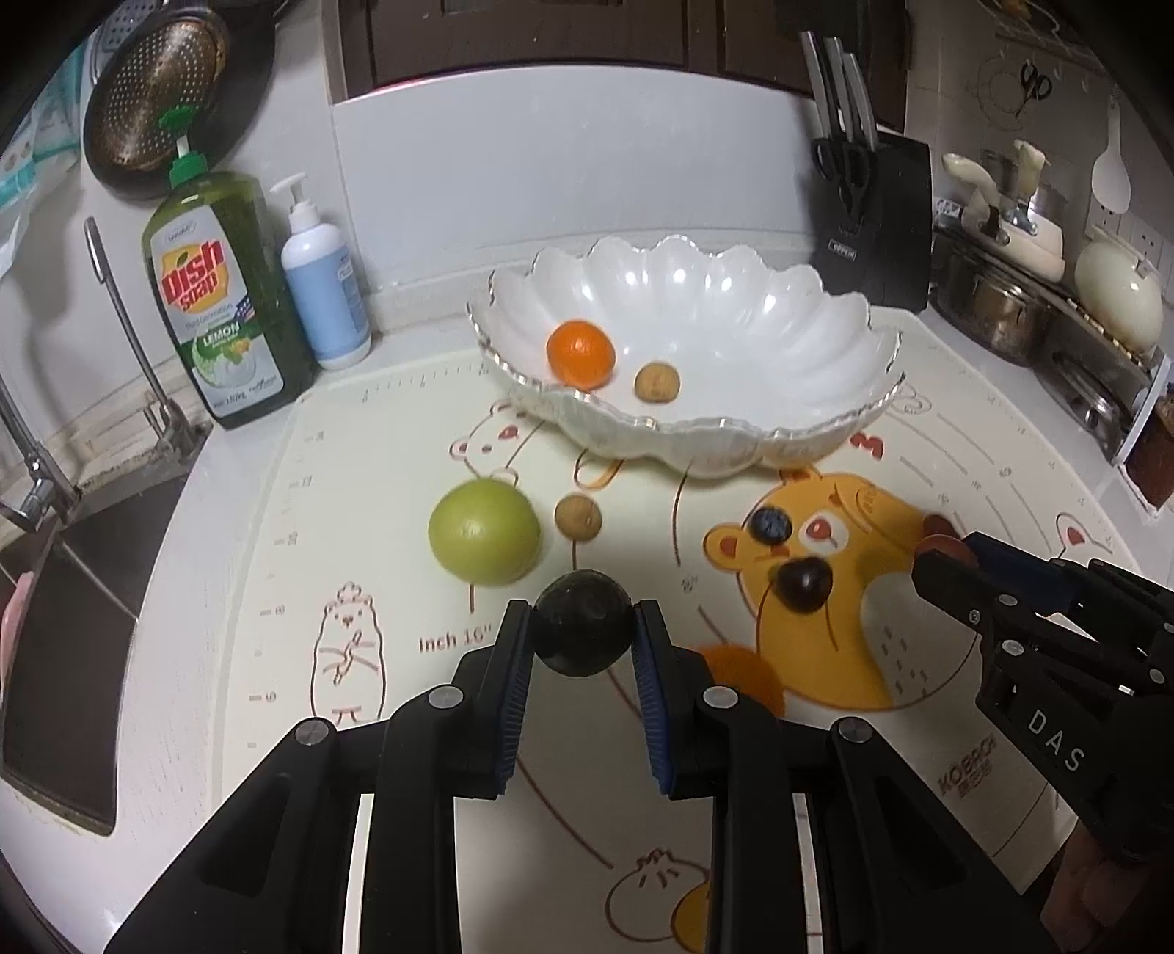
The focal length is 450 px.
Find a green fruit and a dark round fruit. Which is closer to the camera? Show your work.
Green fruit: at (485, 541), depth ≈ 17.8 cm
Dark round fruit: at (584, 633), depth ≈ 10.9 cm
Comparison: 10.9 < 17.8
Answer: dark round fruit
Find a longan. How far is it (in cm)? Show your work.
Position in the image: (657, 382)
Edge pixels: (634, 383), (679, 383)
Size in the image = 679 − 634 = 45 px
Real size ≈ 2.8 cm
Depth = focal length × real size / size in the image = 450 × 2.8 / 45 = 28.0 cm
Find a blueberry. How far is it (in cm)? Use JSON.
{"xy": [771, 525], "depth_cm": 20.6}
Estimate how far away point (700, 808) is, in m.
0.134
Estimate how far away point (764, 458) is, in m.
0.201
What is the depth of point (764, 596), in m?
0.195
